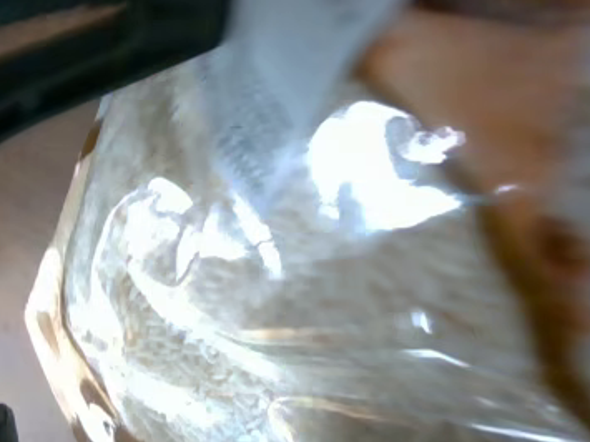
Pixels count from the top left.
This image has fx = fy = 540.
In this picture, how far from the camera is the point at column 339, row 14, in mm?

Approx. 84 mm.

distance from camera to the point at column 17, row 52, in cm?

Approx. 7.5 cm.

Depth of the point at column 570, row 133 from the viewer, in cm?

Approx. 6.8 cm.

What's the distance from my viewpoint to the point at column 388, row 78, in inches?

Approx. 3.2 in.

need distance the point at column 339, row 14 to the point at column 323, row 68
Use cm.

Approx. 0.8 cm.

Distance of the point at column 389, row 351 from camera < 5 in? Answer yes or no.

Yes.

